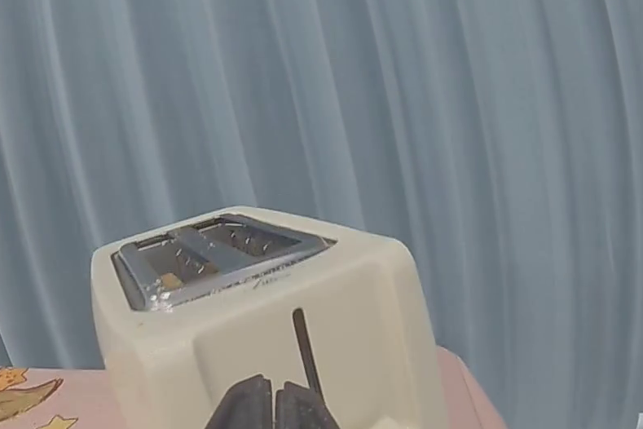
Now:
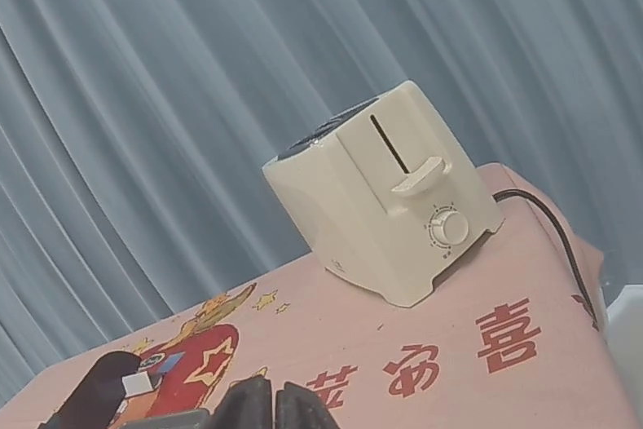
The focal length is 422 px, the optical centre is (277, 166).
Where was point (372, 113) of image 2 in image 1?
[302, 301]
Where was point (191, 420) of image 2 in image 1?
out of view
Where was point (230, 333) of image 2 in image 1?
out of view
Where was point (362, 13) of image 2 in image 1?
[326, 67]
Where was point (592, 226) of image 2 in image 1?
[496, 384]
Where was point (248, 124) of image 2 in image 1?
[148, 147]
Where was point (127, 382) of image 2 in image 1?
out of view
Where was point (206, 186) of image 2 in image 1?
[78, 200]
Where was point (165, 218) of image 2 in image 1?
[20, 219]
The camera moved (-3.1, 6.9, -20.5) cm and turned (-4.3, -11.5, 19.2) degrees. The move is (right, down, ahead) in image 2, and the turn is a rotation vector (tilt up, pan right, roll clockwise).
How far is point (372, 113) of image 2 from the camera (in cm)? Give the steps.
Match in image 1: (302, 301)
Lens distortion: small
Without the rotation = (302, 301) rotated by (4.3, 11.5, -19.2) degrees = (426, 242)
Parallax in y = 242 - 113 = 129 px
Pixels from centre = 242 - 166 = 76 px
Depth = (focal length * move down - pixels from centre * move ahead) / parallax = (422 * 6.9 - 76 * (-20.5)) / 129 = (2911.8 - (-1558)) / 129 = 4469.8 / 129 = 34.6 cm
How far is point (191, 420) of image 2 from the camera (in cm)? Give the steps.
Match in image 1: out of view, so can't triangulate
Depth by eye: about 35.8 cm
